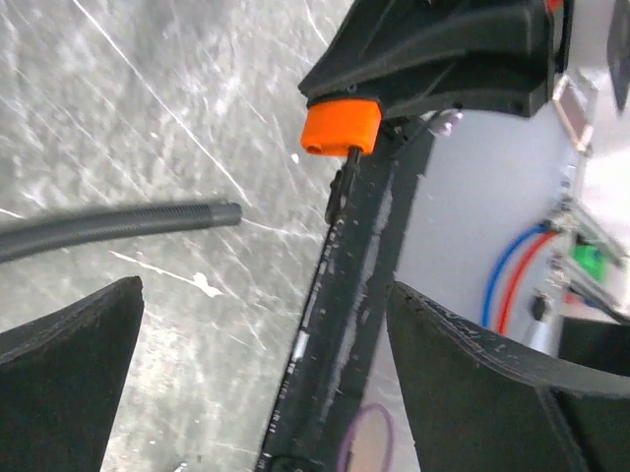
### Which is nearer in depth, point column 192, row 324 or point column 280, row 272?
point column 192, row 324

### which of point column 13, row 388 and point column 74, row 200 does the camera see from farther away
point column 74, row 200

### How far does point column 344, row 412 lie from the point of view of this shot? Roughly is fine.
approx. 51 cm

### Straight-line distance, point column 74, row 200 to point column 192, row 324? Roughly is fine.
approx. 16 cm

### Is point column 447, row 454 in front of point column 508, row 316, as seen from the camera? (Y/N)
Y

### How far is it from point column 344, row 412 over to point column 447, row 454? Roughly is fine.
approx. 44 cm

